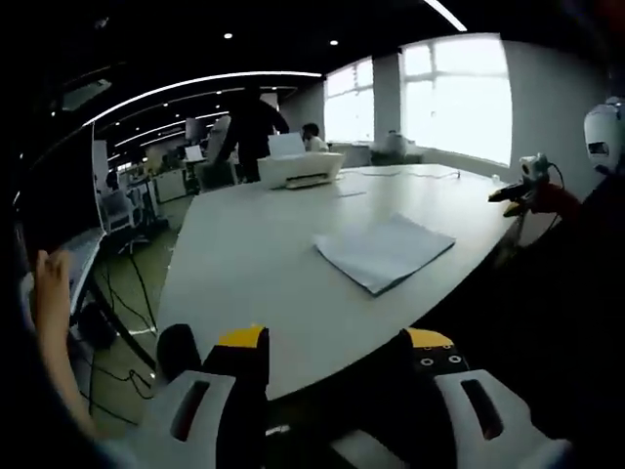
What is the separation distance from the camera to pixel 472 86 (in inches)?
62.78

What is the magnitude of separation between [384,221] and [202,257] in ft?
1.622

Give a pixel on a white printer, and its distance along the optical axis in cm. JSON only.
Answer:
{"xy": [300, 168], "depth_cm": 99.5}

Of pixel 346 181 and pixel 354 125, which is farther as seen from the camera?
pixel 354 125

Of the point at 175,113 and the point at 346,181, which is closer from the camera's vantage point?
the point at 346,181

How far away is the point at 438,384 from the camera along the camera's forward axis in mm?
52

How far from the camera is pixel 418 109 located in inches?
96.47

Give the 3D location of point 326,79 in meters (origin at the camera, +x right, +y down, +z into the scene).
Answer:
(-0.087, -3.729, 3.926)

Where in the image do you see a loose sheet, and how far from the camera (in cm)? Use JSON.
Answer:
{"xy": [387, 254], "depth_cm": 41.7}

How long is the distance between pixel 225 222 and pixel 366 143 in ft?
11.248

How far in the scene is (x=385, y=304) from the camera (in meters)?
0.292

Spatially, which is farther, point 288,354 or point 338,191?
point 338,191

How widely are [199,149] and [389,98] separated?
10.483ft

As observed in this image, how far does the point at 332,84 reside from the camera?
3.818 m

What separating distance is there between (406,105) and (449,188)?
7.933 feet

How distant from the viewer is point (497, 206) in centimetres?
72.2

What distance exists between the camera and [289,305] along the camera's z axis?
0.296m

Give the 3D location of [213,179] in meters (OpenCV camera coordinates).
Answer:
(-1.196, -0.571, 1.813)

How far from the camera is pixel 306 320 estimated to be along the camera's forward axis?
26.8cm

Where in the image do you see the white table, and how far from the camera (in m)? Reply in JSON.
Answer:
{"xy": [254, 254], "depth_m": 0.432}
